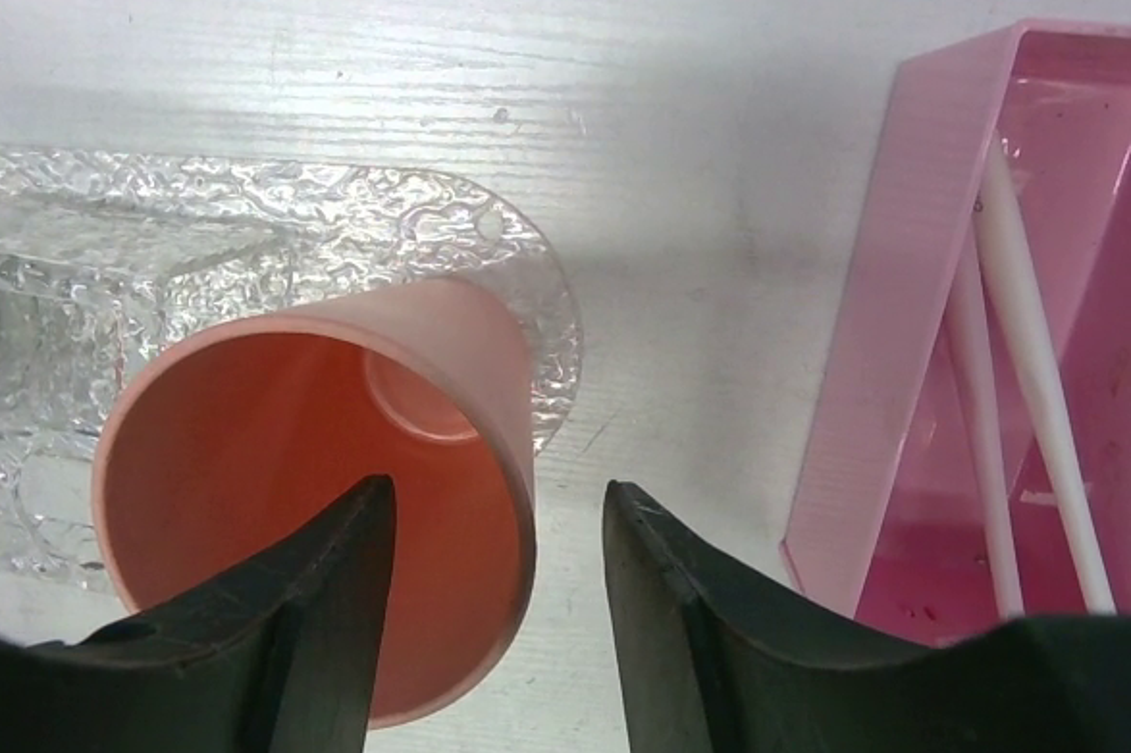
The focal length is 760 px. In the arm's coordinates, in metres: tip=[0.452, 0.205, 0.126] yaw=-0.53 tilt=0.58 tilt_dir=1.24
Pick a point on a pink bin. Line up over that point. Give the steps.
Pink bin: pixel (906, 576)
Where the gripper would land: (545, 355)
Error right in the image ≈ 0.125 m
Error up in the image ≈ -0.068 m
Image right, in the arm's axes = (cos(yaw), sin(yaw)) = (cos(-0.53), sin(-0.53)) = (0.863, -0.506)
Image up, in the arm's axes = (-sin(yaw), cos(yaw)) = (0.506, 0.863)
Move = error right × image right + error up × image up = 0.125 × (0.863, -0.506) + (-0.068) × (0.506, 0.863) = (0.073, -0.122) m
Goal = tip + move = (0.452, 0.205) + (0.073, -0.122) = (0.525, 0.083) m
Distance to move = √(0.073² + (-0.122)²) = 0.142 m
Lined up already (within 0.02 m)? 0.142 ≥ 0.02, so no
